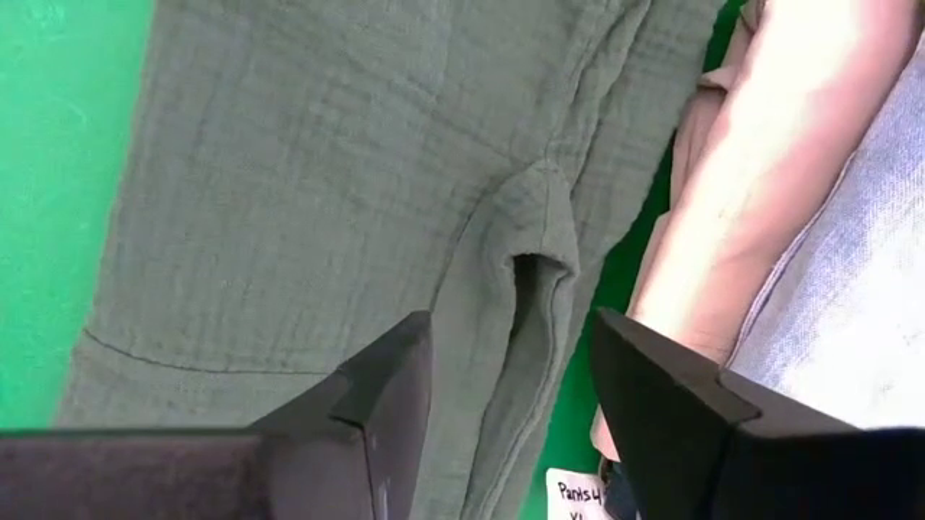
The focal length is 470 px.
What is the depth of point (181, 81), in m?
0.156
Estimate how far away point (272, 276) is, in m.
0.187
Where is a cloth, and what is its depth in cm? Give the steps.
Location: (362, 188)
Opposite edges: (132, 146), (600, 270)
Span in the image = sqrt((600 - 132)**2 + (270 - 146)**2) = 484 px
True span ~ 20.2 cm
Distance = focal length * true span / span in the image = 470 * 20.2 / 484 = 19.6 cm
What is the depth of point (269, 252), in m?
0.183
